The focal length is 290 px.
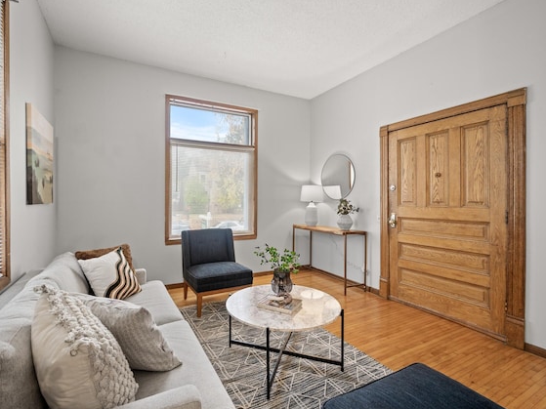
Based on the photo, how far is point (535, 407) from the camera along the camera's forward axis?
1762 millimetres

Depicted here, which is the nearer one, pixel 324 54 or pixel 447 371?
pixel 447 371

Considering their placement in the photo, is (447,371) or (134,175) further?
(134,175)

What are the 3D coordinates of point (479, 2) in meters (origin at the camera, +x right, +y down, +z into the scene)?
(1.74, -1.72, 2.55)

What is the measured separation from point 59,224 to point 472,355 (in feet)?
13.4

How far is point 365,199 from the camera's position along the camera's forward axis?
12.6 ft

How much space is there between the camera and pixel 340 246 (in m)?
4.25

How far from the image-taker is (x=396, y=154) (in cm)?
343

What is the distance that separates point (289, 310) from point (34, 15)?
10.2 feet

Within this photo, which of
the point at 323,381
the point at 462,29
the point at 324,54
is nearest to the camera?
the point at 323,381

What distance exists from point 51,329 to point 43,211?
2.16m

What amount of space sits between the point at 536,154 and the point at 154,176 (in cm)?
375

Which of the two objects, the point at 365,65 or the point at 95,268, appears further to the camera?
the point at 365,65

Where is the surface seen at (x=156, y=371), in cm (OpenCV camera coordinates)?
(-50, 71, 121)

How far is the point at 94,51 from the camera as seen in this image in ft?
10.5

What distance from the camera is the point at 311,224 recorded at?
4.43 metres

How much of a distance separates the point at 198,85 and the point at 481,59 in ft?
10.2

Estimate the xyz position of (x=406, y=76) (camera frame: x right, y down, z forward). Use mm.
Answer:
(1490, -1433, 3316)

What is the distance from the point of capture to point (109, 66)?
3.31m

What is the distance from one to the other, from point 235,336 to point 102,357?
169cm

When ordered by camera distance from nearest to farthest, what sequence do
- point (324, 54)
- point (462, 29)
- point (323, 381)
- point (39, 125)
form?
point (323, 381) < point (39, 125) < point (462, 29) < point (324, 54)

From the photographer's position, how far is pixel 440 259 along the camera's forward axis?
3.02 m

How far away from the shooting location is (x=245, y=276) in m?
3.06
